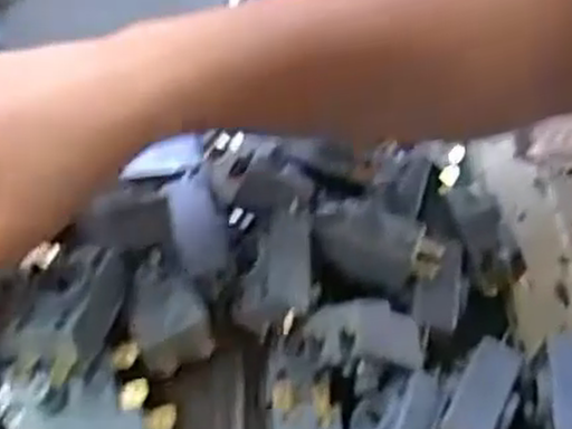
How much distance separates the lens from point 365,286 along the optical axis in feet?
1.302

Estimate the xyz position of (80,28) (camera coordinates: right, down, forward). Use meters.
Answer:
(-0.243, -0.221, 1.004)

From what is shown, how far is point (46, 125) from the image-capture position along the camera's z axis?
0.915ft

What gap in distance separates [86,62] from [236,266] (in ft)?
0.374

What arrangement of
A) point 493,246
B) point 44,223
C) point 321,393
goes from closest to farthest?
point 44,223
point 321,393
point 493,246

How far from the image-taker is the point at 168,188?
1.203ft

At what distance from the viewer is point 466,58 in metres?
0.348

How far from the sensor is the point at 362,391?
355 millimetres

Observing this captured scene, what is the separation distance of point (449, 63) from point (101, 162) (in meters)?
0.146

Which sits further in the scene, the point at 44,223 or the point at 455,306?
the point at 455,306

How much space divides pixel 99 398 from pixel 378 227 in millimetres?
147

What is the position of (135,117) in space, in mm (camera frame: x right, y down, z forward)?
(-50, -32, 285)

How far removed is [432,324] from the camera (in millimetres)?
383

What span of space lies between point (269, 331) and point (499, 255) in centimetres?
11.3

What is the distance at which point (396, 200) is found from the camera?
0.405 meters

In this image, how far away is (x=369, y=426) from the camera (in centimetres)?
35.1

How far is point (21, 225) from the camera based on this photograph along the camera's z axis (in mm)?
286

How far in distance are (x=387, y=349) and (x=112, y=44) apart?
16.5 cm

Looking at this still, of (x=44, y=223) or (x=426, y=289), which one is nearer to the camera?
(x=44, y=223)

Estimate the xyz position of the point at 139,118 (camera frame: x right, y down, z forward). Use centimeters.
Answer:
(-4.9, -3.2, 28.5)

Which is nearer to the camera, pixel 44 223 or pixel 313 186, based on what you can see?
pixel 44 223

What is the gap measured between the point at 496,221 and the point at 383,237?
5.5 centimetres

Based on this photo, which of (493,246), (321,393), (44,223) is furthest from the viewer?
(493,246)
